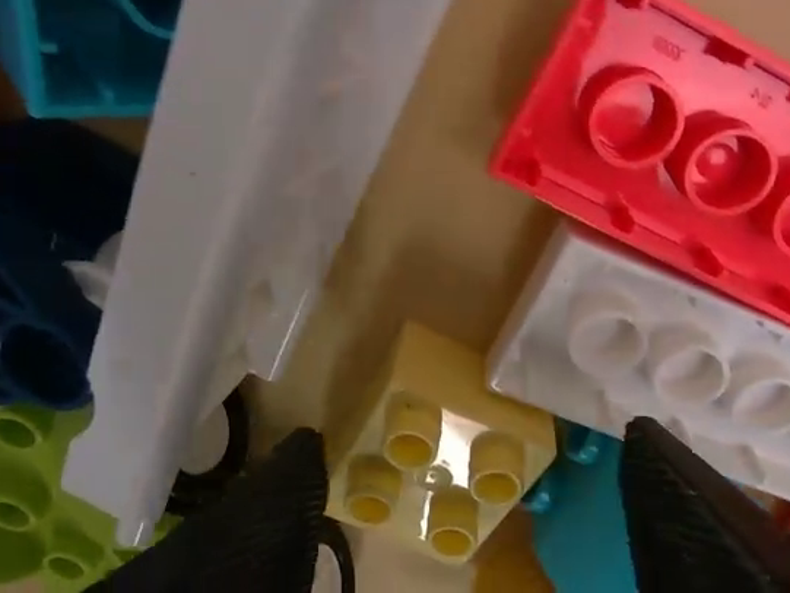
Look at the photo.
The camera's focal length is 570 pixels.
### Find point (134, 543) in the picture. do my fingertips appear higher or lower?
Higher

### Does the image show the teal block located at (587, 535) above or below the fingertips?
Below

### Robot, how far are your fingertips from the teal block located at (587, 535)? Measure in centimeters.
3 centimeters

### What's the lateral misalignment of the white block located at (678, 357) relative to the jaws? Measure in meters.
0.03 meters right

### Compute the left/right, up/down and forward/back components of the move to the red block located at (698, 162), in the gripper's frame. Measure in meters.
0.03 meters right, 0.05 meters up, 0.01 meters forward

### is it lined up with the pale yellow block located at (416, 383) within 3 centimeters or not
Yes

